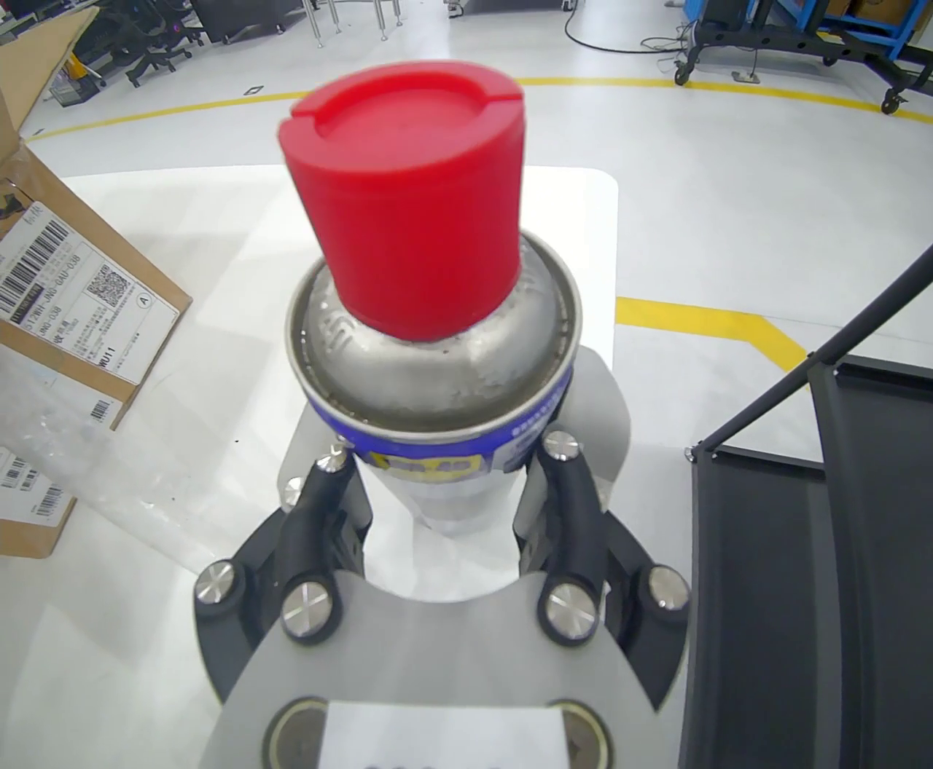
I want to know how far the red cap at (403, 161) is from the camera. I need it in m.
0.041 m
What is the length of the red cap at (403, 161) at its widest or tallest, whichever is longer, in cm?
4.5 cm
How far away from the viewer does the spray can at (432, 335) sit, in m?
0.064 m
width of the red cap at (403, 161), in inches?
1.3 in
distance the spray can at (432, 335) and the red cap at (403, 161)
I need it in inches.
1.2 in
